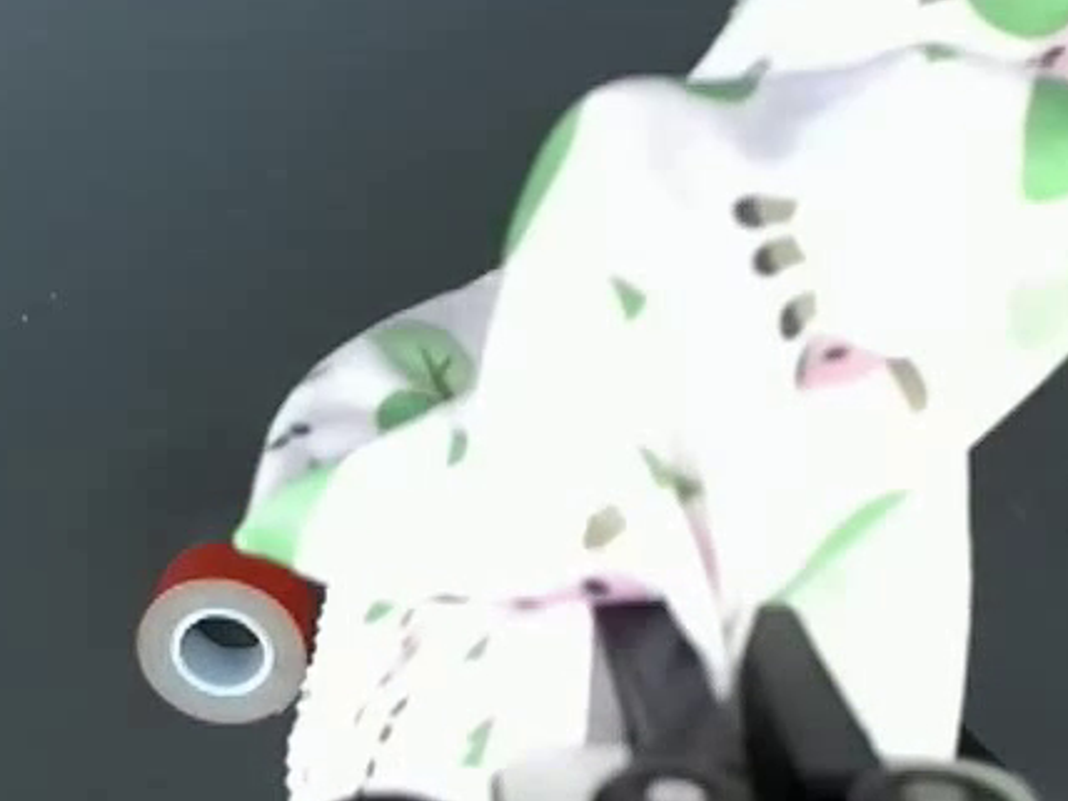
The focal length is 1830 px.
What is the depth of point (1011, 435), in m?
0.525
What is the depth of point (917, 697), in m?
0.189
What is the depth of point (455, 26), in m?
0.485
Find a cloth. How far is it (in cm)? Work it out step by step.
Position in the image: (837, 225)
Opposite edges: (533, 166), (969, 598)
Apparent size = √((969 − 533)² + (598 − 166)²) = 614 px
Physical size ≈ 6.3 cm
Distance = focal length × physical size / apparent size = 1830 × 6.3 / 614 = 18.8 cm
